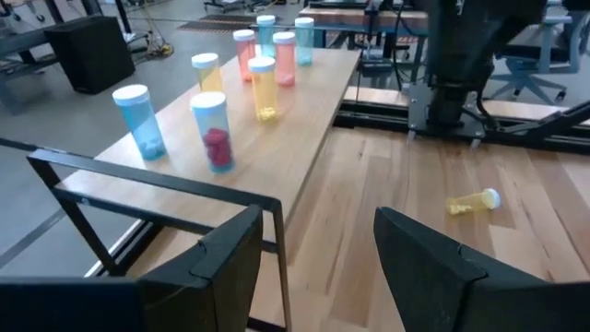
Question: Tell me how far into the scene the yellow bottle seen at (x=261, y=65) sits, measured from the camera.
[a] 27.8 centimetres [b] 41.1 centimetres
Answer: a

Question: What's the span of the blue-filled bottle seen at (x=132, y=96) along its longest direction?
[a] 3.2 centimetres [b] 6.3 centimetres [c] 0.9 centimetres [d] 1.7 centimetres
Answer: b

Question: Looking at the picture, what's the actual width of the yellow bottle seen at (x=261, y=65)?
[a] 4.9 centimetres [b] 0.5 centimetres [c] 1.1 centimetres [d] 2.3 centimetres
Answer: d

